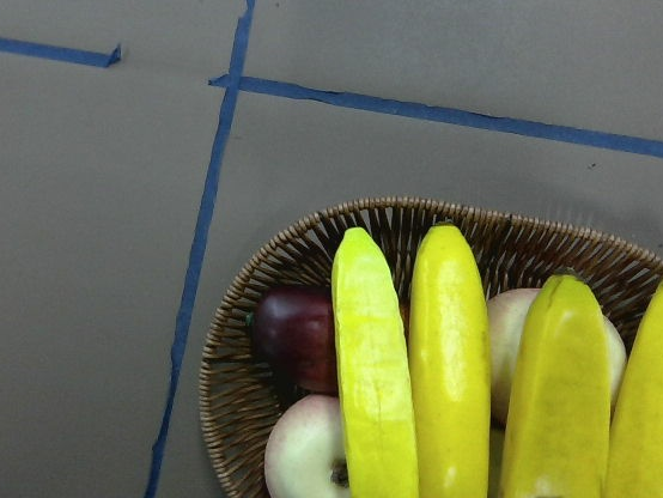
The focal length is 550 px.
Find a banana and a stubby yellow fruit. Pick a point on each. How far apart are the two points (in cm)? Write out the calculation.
Banana: pixel (448, 351), depth ≈ 27.0 cm
Stubby yellow fruit: pixel (371, 348), depth ≈ 26.1 cm
Difference across the image ≈ 3.8 cm
Depth difference = 27.0 - 26.1 = 0.9 cm
Straight-line distance = √(difference across the image² + depth difference²) = √(3.8² + 0.9²) = 3.9 cm
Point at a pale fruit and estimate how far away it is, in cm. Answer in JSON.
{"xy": [304, 456], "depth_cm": 29.0}
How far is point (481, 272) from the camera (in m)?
0.35
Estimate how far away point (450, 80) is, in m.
0.36
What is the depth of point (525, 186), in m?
0.36
